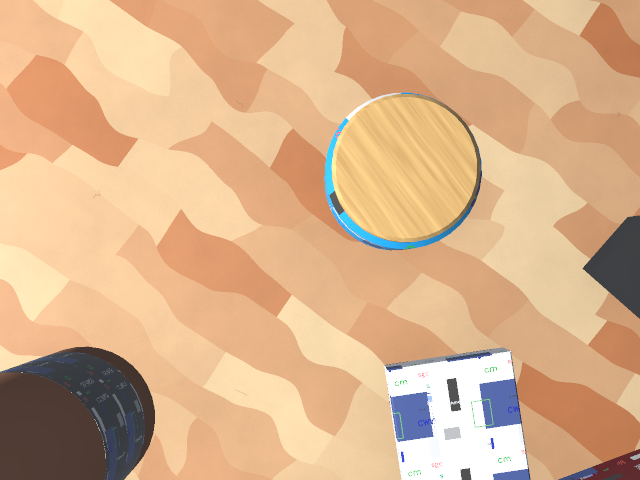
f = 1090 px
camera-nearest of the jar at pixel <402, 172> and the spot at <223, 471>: the jar at pixel <402, 172>
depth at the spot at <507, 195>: 680 millimetres
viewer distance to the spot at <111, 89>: 681 millimetres
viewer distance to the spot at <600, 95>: 681 millimetres
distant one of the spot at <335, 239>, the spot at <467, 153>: the spot at <335, 239>
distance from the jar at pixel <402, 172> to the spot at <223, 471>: 232 millimetres
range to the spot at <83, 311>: 679 millimetres
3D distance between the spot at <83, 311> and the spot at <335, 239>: 163 millimetres
